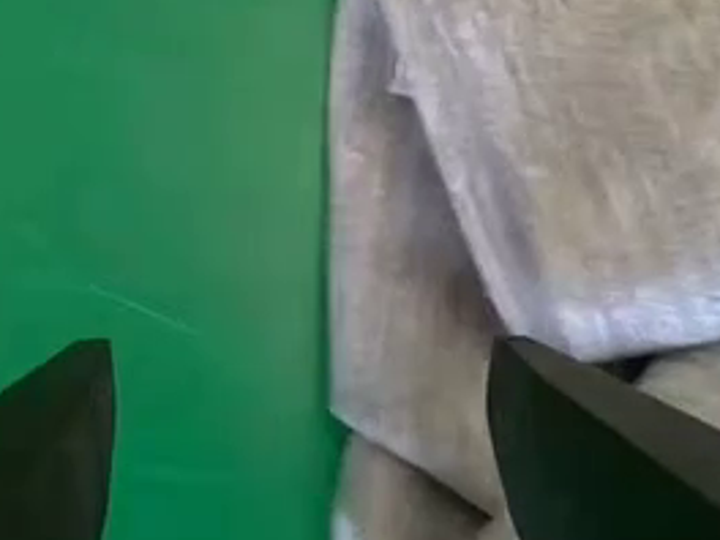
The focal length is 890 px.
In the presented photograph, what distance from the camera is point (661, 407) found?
0.292 ft

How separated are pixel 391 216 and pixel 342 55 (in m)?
0.029

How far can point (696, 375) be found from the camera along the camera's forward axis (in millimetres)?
147

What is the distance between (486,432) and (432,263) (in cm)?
2.8

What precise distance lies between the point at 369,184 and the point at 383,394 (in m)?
0.034

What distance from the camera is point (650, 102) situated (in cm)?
15.4

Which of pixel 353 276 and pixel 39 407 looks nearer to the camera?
pixel 39 407

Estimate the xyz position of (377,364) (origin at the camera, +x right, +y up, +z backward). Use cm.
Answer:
(0.2, -1.5, -14.2)

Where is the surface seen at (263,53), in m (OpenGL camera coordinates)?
(-0.017, 0.037, -0.147)

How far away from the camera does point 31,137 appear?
13.6cm

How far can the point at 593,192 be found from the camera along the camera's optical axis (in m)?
0.148

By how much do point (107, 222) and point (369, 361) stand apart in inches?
1.87

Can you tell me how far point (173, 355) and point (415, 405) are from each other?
3.9cm

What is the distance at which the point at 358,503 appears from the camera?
0.138 metres

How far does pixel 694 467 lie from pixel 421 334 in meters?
0.071

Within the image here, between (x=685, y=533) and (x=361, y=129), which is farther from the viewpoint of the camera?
(x=361, y=129)

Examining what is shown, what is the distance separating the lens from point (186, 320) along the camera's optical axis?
0.138 m

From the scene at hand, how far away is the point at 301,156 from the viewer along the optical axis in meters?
0.146

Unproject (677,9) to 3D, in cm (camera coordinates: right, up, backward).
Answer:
(5.3, 4.5, -15.9)

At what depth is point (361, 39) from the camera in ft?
0.491
